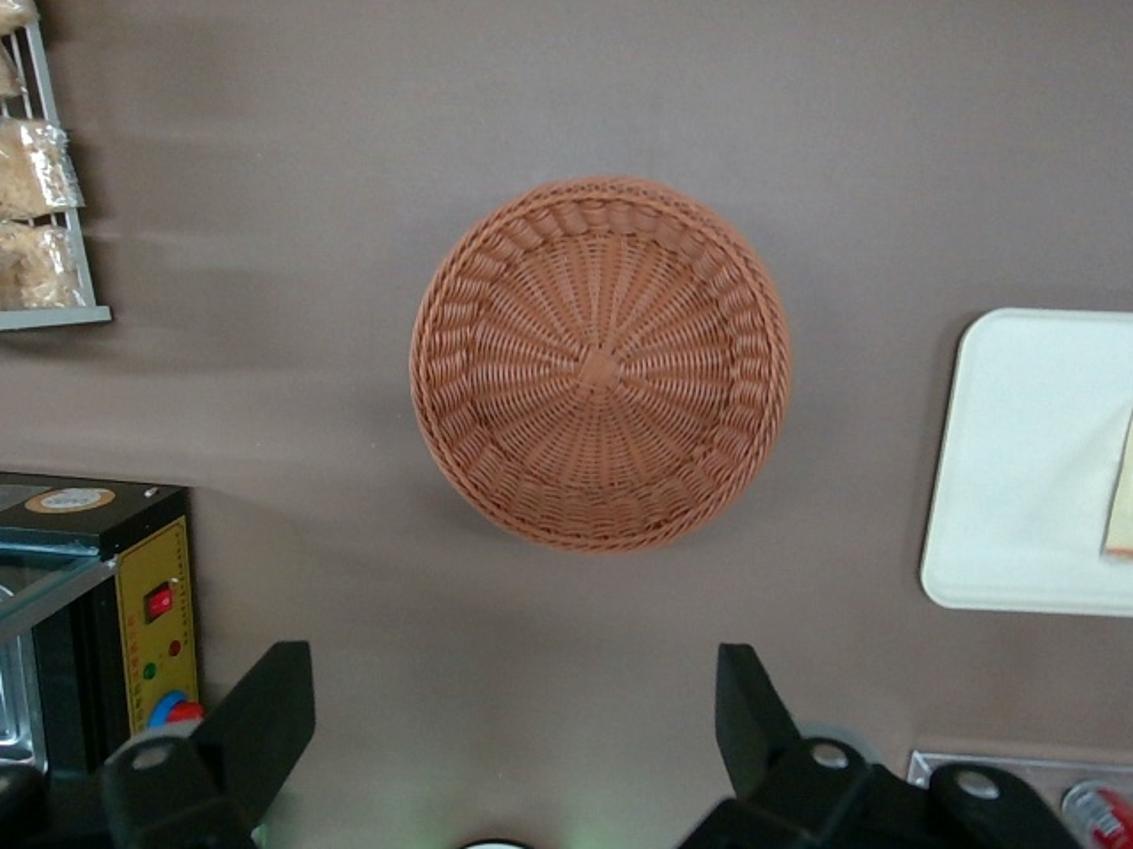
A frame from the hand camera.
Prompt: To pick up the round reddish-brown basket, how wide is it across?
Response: about 28.8 cm

